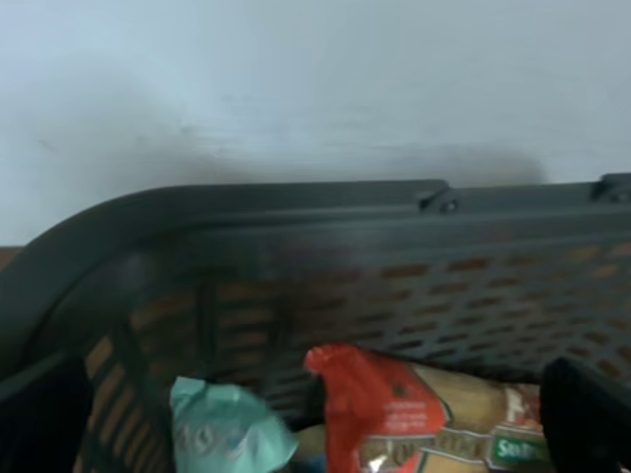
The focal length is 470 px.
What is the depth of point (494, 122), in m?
0.422
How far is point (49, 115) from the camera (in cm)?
32.6
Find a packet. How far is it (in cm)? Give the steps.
Position in the image: (233, 437)
Edges: (174, 424), (284, 424)
Size in pixels = 284 - 174 = 110 px
True size: about 5.8 cm
Distance from the camera = focal length * true size / size in pixels = 470 * 5.8 / 110 = 24.8 cm
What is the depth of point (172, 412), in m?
0.241
